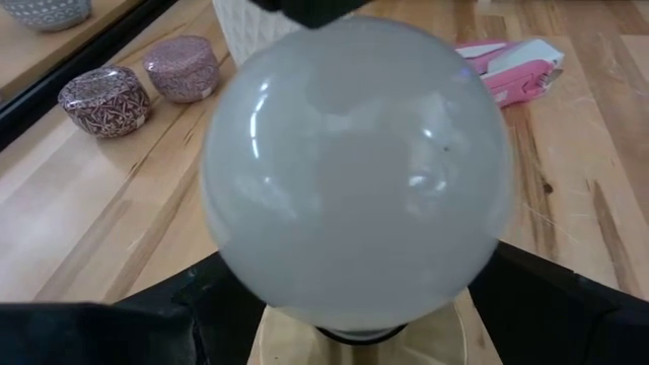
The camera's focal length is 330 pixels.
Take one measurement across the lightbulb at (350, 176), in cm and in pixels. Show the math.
True size ≈ 6.6 cm
Edge pixels: (207, 209), (507, 141)
Size in the image = sqrt((507 - 207)^2 + (209 - 141)^2) = 308 px
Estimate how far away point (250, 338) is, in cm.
8.6
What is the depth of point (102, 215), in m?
0.231
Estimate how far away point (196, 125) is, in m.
0.286
